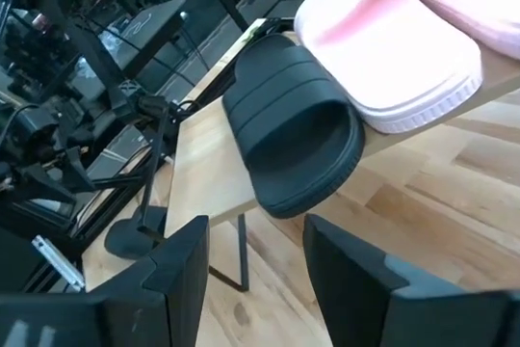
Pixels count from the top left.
1. Suppose the photo is turned upside down. Does the pink slide near (401, 59) end up nearer the bottom than the black slide near (294, 117)?
Yes
2. Should an alarm that triggers when the pink slide near (401, 59) is left of the gripper in the camera view stay silent?
Yes
3. After img = np.flipud(img), which side of the black slide near (294, 117) is the pink slide near (401, 59) on, right or left?
Right
